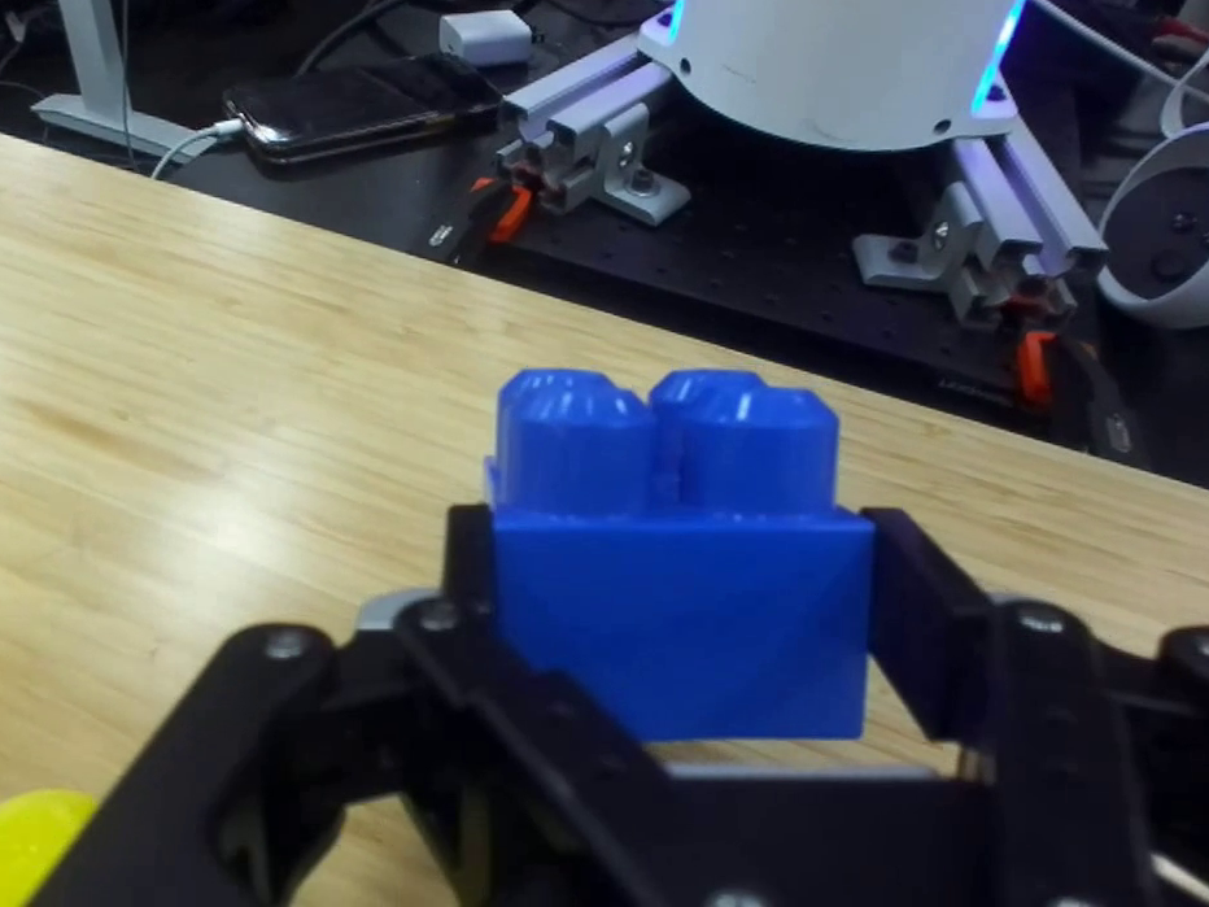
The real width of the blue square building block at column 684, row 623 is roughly 6.0 centimeters.
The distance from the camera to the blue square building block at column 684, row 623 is 15.1 centimeters.
